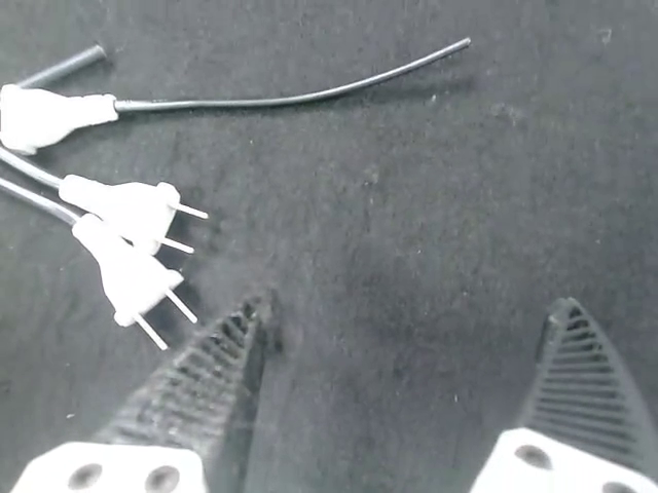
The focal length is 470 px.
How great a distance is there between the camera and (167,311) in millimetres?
161

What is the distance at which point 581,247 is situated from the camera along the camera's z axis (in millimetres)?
156

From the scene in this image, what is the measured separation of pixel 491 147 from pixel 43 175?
158mm

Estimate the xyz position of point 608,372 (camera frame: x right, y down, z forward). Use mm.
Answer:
(57, 27, 94)

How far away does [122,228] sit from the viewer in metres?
0.16

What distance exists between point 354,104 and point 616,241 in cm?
10.0

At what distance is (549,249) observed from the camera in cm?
15.6

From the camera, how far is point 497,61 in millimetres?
169

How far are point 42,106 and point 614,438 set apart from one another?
19.0cm

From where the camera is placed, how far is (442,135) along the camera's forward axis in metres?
0.17

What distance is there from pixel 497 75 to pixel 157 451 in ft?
0.52

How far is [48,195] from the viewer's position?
17.1 cm

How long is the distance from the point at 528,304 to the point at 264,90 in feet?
0.39

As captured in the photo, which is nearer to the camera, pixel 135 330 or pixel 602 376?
pixel 602 376

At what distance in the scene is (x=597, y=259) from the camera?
0.507ft

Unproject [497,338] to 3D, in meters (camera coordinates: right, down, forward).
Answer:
(0.056, 0.032, 0.152)

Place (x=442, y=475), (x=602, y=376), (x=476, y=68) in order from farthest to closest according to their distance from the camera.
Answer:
(x=476, y=68)
(x=442, y=475)
(x=602, y=376)

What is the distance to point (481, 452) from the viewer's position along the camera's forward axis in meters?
0.15

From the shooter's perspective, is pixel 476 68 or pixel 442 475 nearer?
pixel 442 475

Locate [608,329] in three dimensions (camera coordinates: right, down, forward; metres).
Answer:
(0.091, 0.029, 0.150)

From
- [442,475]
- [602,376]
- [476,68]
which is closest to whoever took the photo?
[602,376]

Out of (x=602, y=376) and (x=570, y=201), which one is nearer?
(x=602, y=376)
